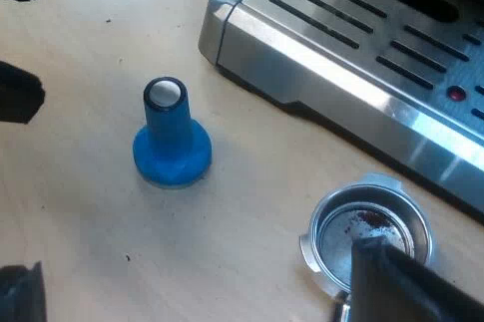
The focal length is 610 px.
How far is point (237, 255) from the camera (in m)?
0.363
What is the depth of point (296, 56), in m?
0.370
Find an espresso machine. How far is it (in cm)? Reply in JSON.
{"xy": [375, 39], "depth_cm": 36.9}
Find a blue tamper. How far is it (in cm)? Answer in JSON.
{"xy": [171, 144], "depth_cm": 36.2}
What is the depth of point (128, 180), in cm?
39.1
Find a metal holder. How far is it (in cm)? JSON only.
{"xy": [370, 228], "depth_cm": 31.9}
